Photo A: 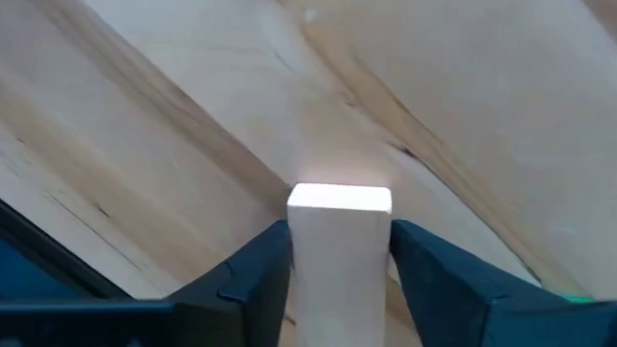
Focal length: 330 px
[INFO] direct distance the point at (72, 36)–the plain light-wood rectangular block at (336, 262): 9 cm.
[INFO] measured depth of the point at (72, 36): 9 cm.
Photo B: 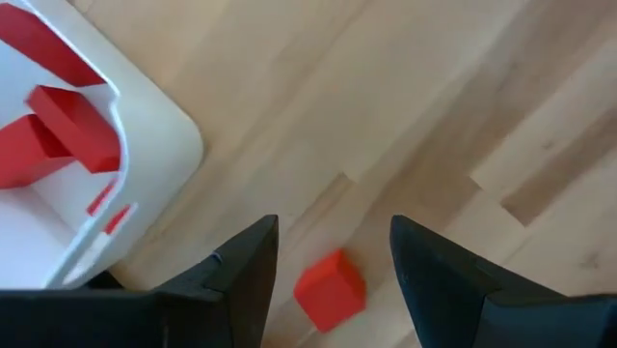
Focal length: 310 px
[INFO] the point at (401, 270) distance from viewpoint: 10 cm.
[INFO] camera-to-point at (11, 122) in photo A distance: 10 cm.
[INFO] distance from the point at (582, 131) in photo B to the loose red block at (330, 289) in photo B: 16 cm.
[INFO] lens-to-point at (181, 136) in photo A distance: 9 cm.
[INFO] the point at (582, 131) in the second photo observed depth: 17 cm.
